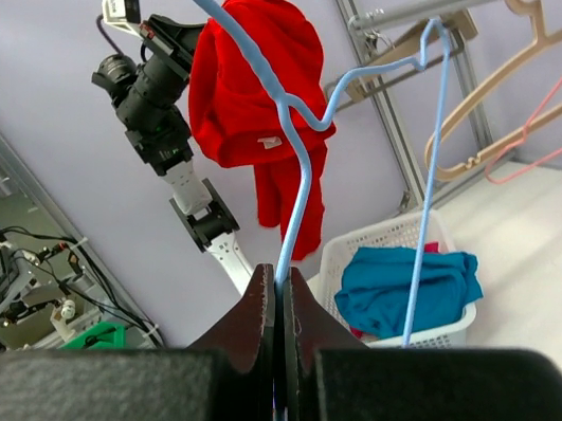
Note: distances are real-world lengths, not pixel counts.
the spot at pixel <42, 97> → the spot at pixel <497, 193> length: 39.9 in
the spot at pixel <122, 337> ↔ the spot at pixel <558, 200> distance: 44.9 in
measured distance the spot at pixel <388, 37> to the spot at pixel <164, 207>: 23.8 in
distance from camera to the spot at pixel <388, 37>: 34.3 in
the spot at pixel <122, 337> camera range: 45.5 in
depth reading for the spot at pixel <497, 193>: 39.2 in
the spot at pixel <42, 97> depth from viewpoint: 30.8 in
